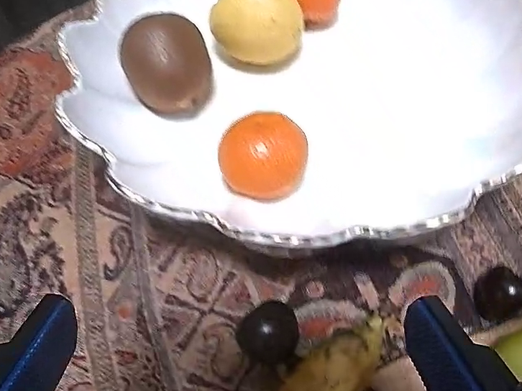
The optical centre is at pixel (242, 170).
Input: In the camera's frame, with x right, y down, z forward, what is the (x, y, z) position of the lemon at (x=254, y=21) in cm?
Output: (1.0, -9.4, 25.5)
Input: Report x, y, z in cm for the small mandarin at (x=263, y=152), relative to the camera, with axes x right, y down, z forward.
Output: (1.2, -1.2, 21.0)
